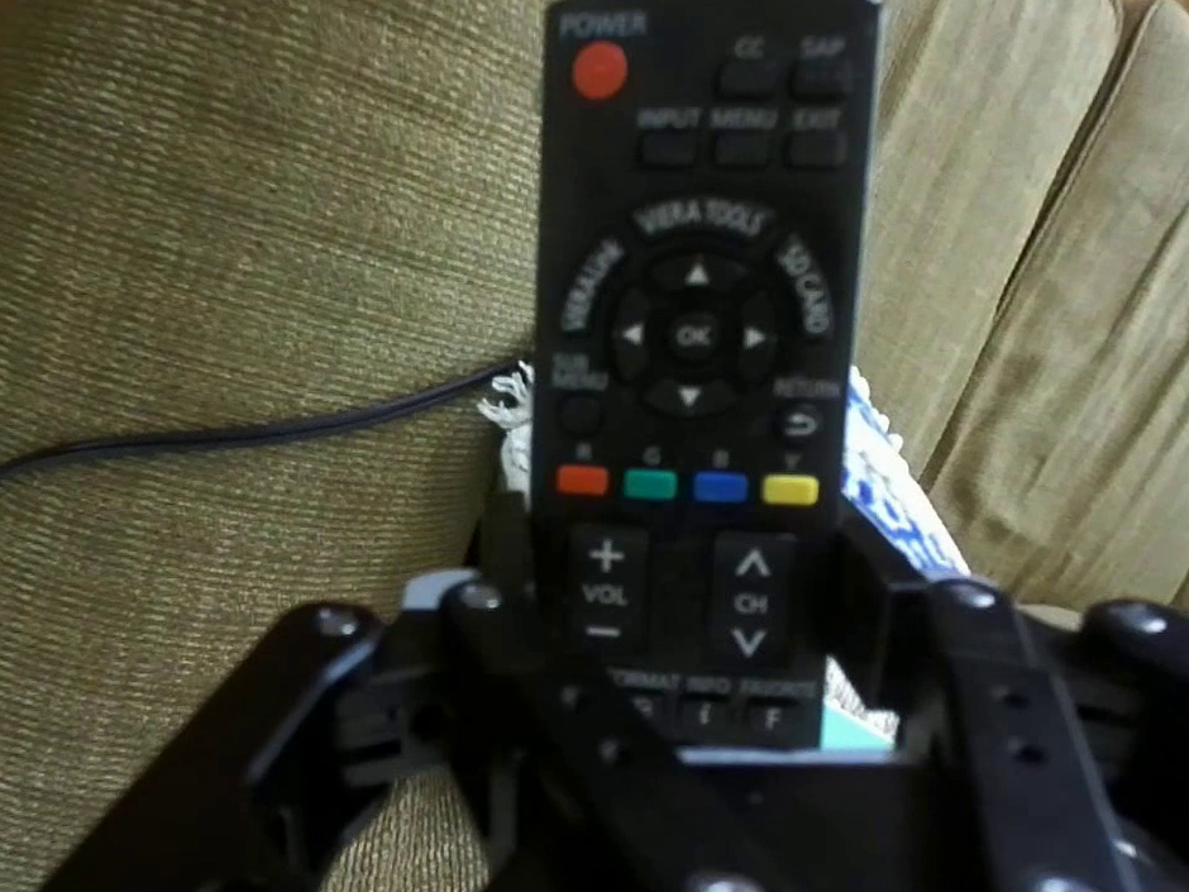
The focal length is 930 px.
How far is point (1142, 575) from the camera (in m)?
1.153
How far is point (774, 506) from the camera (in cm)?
14.8
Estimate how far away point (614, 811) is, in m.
0.078
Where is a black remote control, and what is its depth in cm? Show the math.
Position in the image: (710, 79)
Edge pixels: (535, 354), (847, 369)
Apparent size = √((847 − 535)² + (369 − 354)²) = 312 px
Actual size ≈ 4.9 cm
Distance from the camera = focal length × actual size / apparent size = 930 × 4.9 / 312 = 14.6 cm
